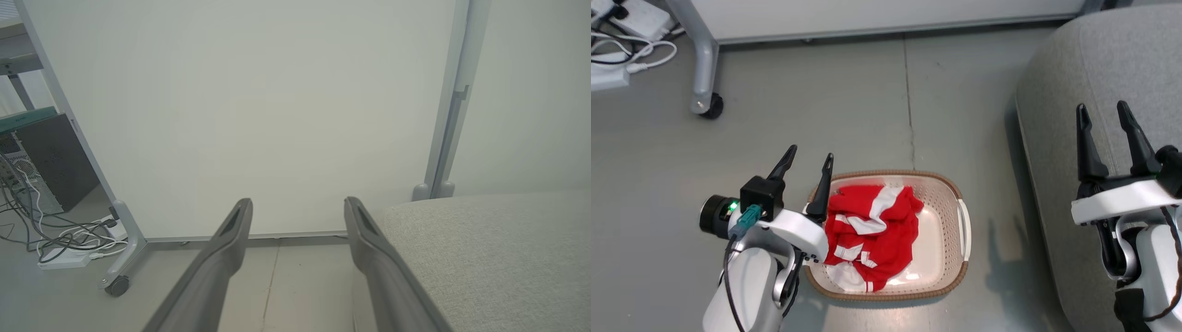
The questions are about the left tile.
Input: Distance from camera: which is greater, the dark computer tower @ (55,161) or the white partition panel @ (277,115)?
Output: The dark computer tower.
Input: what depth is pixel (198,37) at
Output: 19.7 inches.
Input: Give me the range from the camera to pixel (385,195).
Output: 27.2 inches.
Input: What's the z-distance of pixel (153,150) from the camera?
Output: 25.0 inches.
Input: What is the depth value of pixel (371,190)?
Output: 26.9 inches.
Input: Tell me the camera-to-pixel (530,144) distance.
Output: 23.3 inches.
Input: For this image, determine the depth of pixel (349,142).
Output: 24.0 inches.
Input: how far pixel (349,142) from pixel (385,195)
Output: 8.4 inches.
